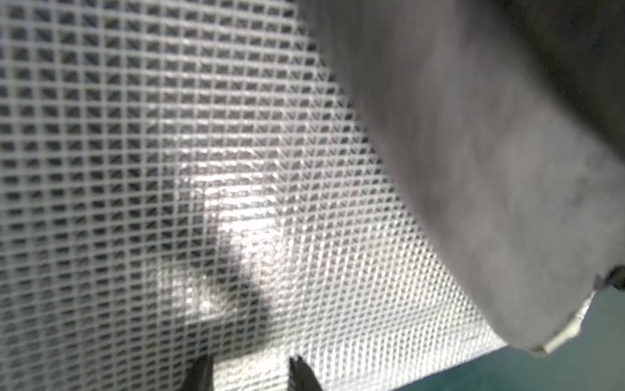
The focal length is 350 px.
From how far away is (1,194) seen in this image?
53 millimetres

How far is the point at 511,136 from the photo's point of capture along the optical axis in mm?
95

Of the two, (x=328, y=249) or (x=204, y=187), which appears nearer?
(x=204, y=187)

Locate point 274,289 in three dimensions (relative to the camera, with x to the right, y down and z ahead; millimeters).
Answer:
(-11, 24, 95)

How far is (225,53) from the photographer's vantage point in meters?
0.065

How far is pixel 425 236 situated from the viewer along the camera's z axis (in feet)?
0.374

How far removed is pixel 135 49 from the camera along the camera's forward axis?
0.056 metres

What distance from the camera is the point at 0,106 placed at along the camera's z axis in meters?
0.049

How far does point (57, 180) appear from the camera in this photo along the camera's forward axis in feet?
0.187

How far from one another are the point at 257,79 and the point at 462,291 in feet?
0.358

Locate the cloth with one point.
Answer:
(516, 152)

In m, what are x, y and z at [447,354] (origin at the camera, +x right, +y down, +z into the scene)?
(0.054, 0.061, 0.157)

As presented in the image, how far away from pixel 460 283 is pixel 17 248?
125mm

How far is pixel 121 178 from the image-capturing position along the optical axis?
0.063 m

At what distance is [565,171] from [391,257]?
51mm

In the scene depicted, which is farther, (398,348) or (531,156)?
(398,348)

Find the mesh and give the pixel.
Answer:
[109, 124]

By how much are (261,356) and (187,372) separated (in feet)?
0.071

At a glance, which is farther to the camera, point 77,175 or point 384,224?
point 384,224
